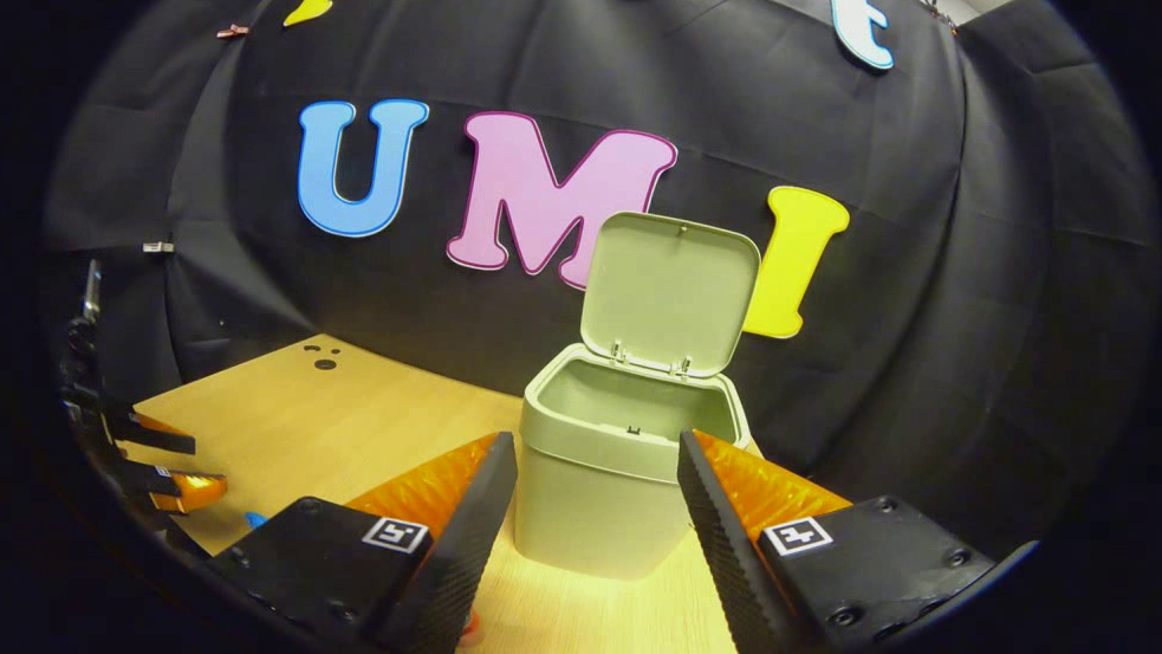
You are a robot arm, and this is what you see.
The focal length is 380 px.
The picture puts the bin at a depth of 47 centimeters.
The lid is approximately 19 centimeters in width.
The segment joining the bin at (631, 386) and the lid at (674, 267) has a length of 18 centimeters.
